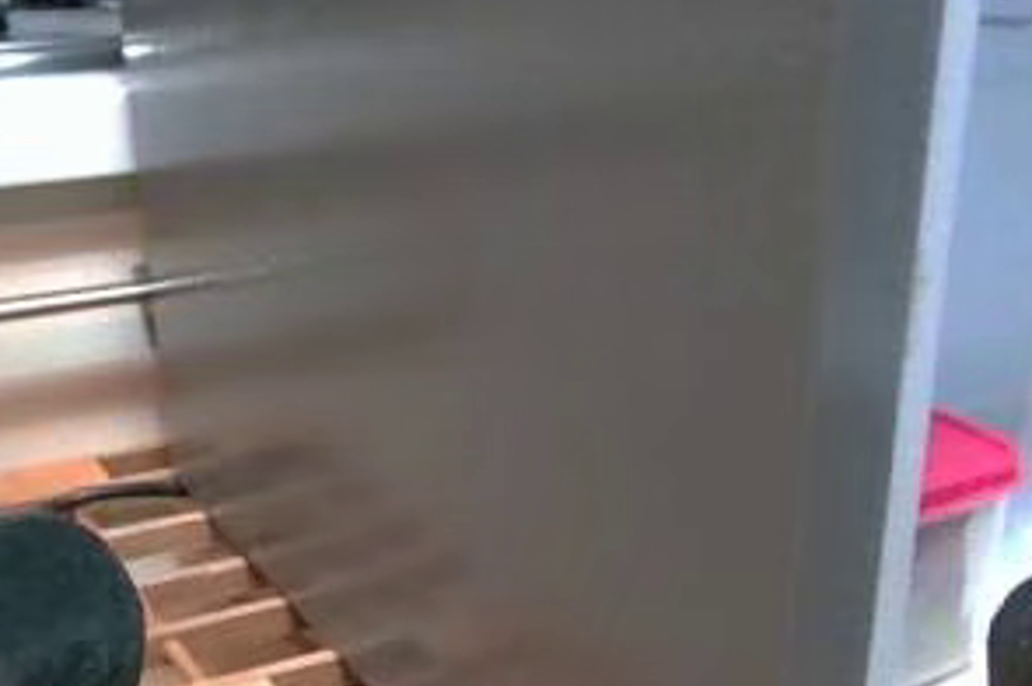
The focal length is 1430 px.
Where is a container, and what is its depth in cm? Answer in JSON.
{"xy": [970, 481], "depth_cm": 33.6}
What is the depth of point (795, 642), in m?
0.267
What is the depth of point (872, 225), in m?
0.224
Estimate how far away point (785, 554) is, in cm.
26.4
